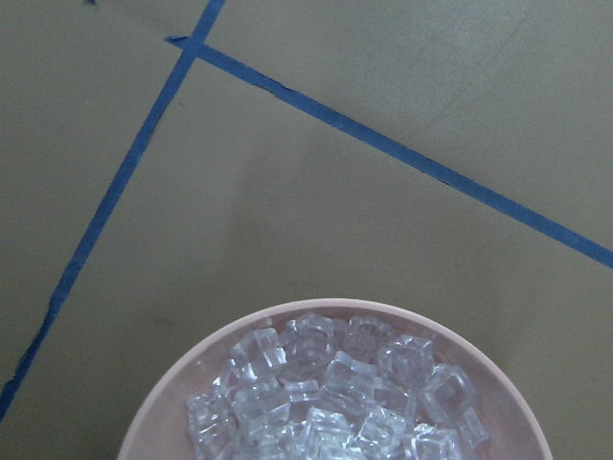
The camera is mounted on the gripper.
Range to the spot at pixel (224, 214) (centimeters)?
30 cm

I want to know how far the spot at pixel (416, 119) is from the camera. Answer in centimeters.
30 cm

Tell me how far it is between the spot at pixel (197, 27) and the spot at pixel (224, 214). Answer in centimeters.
13 cm

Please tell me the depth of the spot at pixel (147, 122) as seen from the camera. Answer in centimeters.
30 cm

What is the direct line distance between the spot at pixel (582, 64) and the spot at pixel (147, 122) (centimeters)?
29 cm

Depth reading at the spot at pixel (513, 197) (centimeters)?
29 cm

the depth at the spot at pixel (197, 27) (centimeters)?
30 cm

